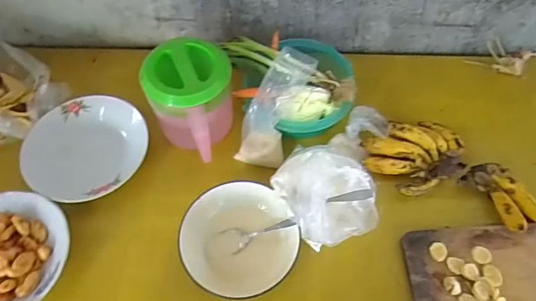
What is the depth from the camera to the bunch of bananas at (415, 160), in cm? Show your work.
Edges: (363, 163), (465, 164)
True span across the view ≈ 16.9 cm
Apparent span = sqrt((465 - 363)^2 + (164 - 163)^2) = 102 px
Focal length ≈ 430 px
Distance from the camera = focal length * true span / apparent span = 430 * 16.9 / 102 = 71.2 cm
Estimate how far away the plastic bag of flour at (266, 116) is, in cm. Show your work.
Edges: (295, 49), (254, 164)
True span across the view ≈ 19.6 cm
Apparent span = sqrt((295 - 254)^2 + (164 - 49)^2) = 122 px
Distance from the camera = focal length * true span / apparent span = 430 * 19.6 / 122 = 69.1 cm
